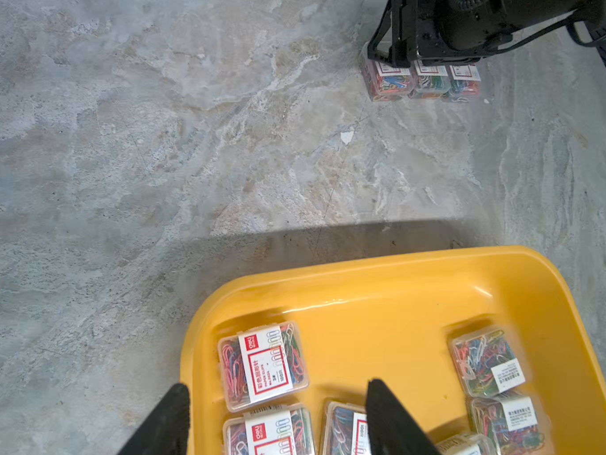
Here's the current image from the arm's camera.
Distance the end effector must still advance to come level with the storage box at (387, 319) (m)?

Close to 0.163m.

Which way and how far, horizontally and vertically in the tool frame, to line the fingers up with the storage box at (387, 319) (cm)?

Move 10.9cm right and 12.8cm down.

